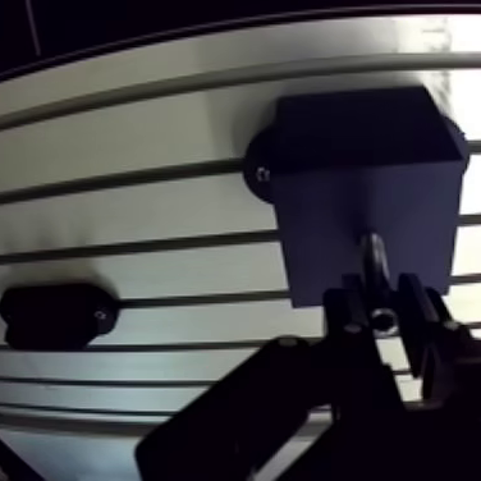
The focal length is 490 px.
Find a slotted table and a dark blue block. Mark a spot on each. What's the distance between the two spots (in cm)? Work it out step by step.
Slotted table: pixel (137, 218), depth ≈ 28.4 cm
Dark blue block: pixel (361, 166), depth ≈ 18.0 cm
Gap across the image ≈ 11.9 cm
Depth gap = 28.4 - 18.0 = 10.4 cm
Straight-line distance = √(gap across the image² + depth gap²) = √(11.9² + 10.4²) = 15.8 cm
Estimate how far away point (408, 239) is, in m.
0.202
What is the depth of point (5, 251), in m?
0.304
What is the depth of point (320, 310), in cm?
33.2
